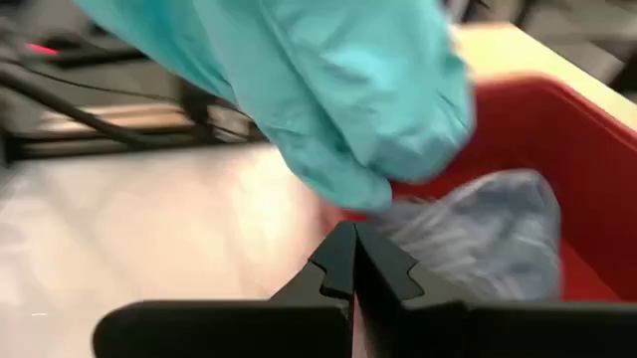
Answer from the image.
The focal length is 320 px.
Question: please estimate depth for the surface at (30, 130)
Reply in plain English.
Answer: The surface at (30, 130) has a depth from the camera of 64.5 centimeters.

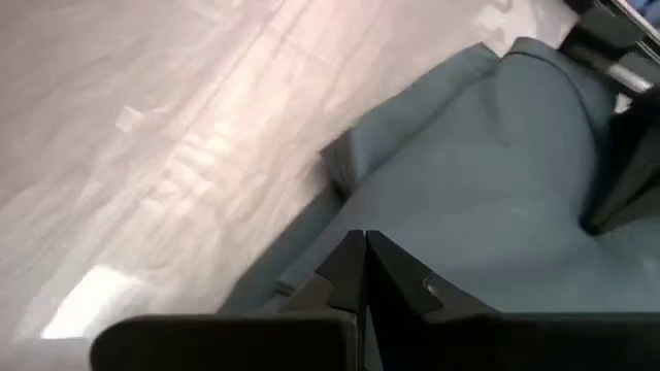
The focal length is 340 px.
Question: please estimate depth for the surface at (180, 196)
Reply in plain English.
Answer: The surface at (180, 196) has a depth from the camera of 13.3 centimeters.

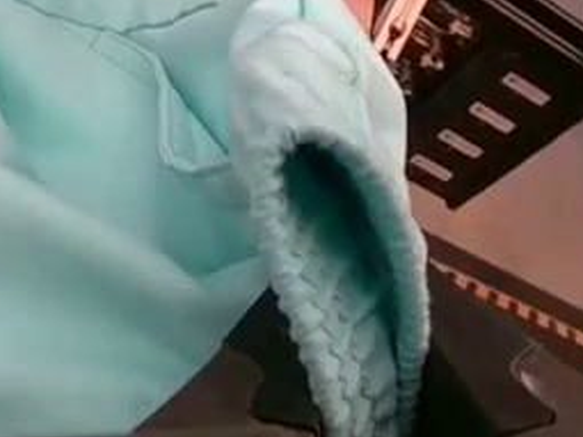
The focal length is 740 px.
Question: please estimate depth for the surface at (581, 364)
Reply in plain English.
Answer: The surface at (581, 364) has a depth from the camera of 180.6 centimeters.

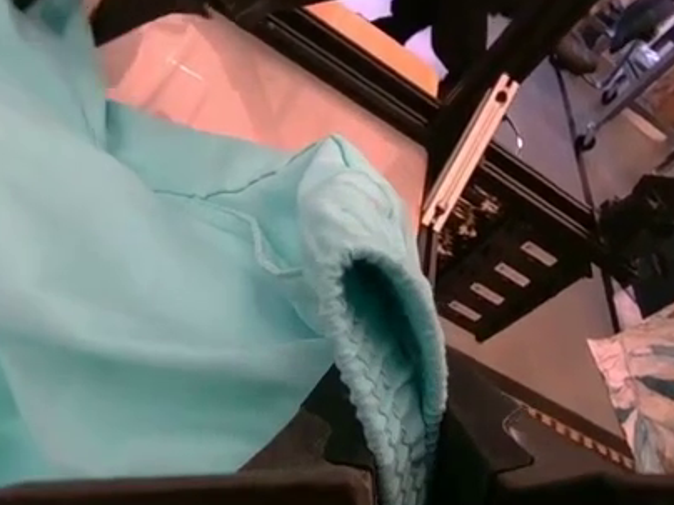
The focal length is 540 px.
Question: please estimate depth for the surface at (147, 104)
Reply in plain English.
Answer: The surface at (147, 104) has a depth from the camera of 38.2 centimeters.

